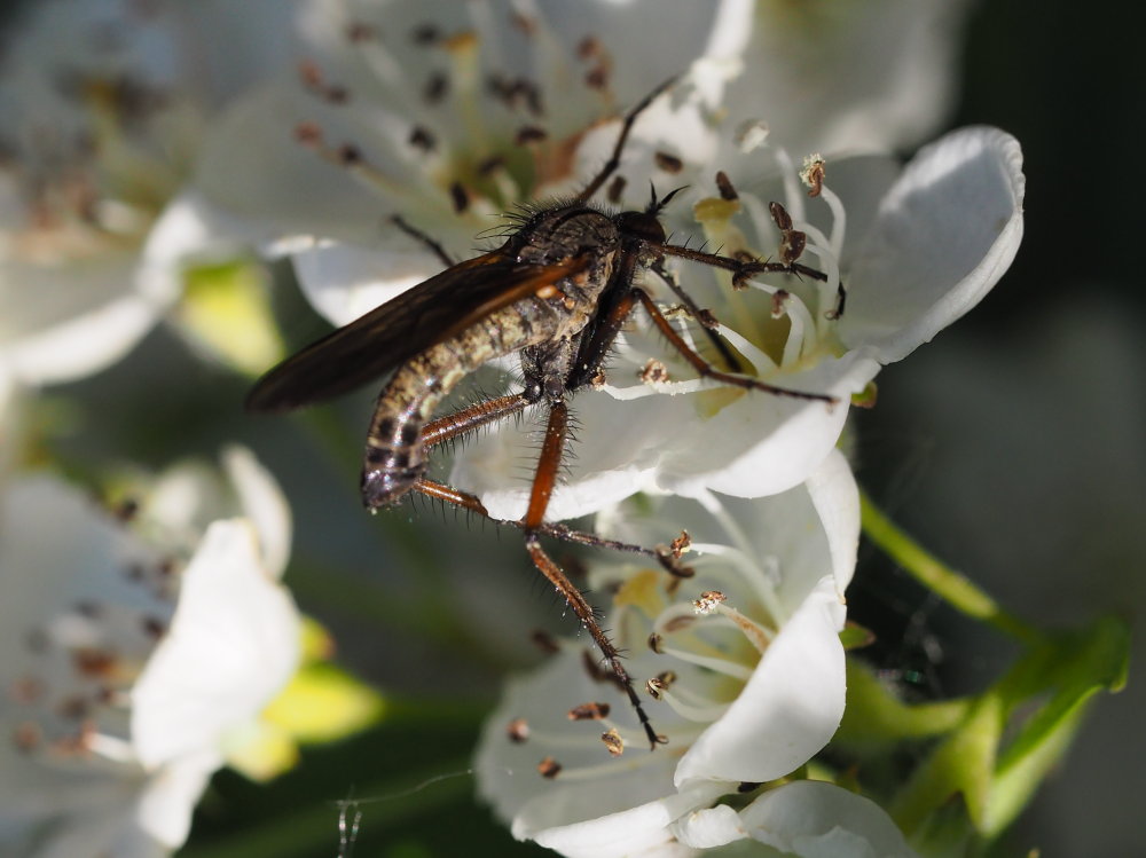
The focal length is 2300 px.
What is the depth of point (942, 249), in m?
0.05
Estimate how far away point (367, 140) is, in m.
0.07
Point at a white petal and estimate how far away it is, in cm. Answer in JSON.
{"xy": [214, 651], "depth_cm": 5.7}
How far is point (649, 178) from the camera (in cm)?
5.9
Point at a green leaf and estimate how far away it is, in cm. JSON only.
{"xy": [1058, 714], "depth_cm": 5.1}
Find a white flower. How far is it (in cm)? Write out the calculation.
Position in the image: (785, 330)
Edge pixels: (510, 518), (1019, 160)
Apparent size = √((1019 − 510)² + (518 − 160)²) = 622 px
Real size ≈ 1.4 cm
Distance from the camera = focal length × real size / apparent size = 2300 × 1.4 / 622 = 5.2 cm
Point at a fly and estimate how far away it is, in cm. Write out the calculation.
Position in the image: (531, 320)
Edge pixels: (366, 448), (774, 210)
Apparent size = √((774 − 366)² + (448 − 210)²) = 472 px
Real size ≈ 1.1 cm
Distance from the camera = focal length × real size / apparent size = 2300 × 1.1 / 472 = 5.4 cm
